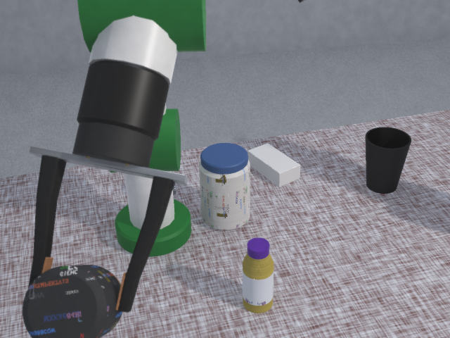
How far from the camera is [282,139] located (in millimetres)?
1257

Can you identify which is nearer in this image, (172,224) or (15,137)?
(172,224)

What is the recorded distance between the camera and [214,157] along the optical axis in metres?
0.96

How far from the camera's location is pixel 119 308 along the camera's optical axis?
0.49m

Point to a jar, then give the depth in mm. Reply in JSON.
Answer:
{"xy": [72, 303], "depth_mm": 455}

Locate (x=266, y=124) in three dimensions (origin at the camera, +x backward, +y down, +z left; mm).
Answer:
(-2760, -201, -191)

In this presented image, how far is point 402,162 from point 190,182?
1.257 ft

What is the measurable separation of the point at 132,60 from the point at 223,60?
2950mm

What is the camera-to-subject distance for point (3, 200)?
109.6cm

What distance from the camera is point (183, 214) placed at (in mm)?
990

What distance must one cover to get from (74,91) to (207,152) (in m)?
2.28

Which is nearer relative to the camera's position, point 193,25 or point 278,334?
point 193,25

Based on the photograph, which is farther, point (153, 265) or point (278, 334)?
point (153, 265)

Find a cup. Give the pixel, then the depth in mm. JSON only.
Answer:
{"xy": [385, 159], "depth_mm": 1038}

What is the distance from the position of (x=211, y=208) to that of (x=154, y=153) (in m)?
0.17

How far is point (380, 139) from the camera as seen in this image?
109.5 centimetres

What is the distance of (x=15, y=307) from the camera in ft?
2.86

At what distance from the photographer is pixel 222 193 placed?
960 mm

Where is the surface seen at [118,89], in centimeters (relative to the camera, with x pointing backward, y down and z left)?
(-49.1, -6.5, 8.7)
